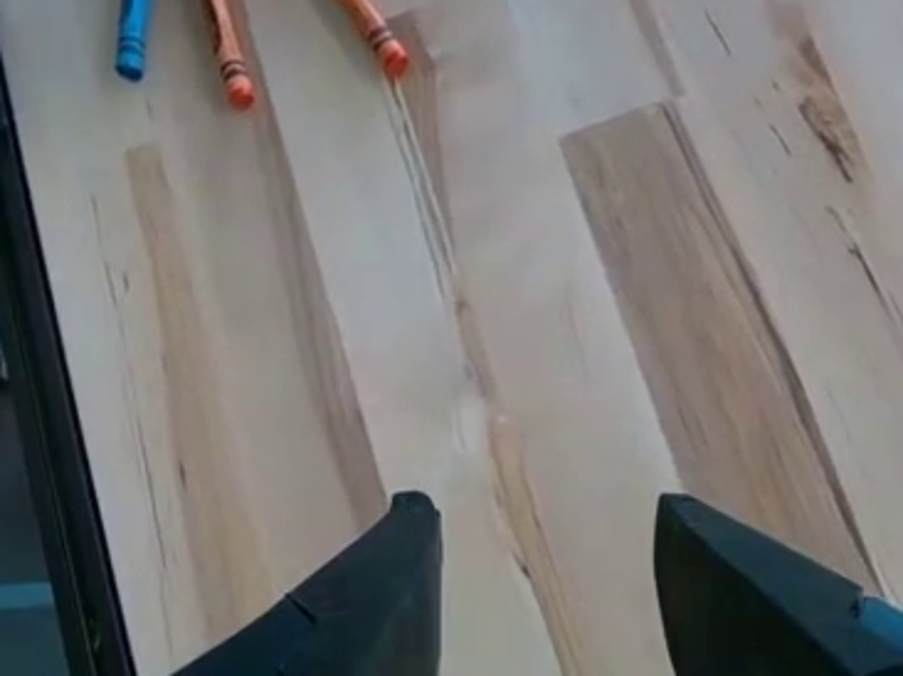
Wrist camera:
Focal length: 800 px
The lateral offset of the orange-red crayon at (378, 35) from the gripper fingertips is 0.047 meters left.
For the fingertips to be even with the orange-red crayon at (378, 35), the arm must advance 0.203 meters.
